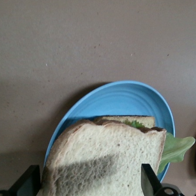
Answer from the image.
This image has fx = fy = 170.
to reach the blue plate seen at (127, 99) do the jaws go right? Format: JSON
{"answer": true}
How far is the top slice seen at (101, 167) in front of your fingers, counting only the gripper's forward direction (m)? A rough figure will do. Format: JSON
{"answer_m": 0.01}
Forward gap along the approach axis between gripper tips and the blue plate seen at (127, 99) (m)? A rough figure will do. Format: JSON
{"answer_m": 0.07}
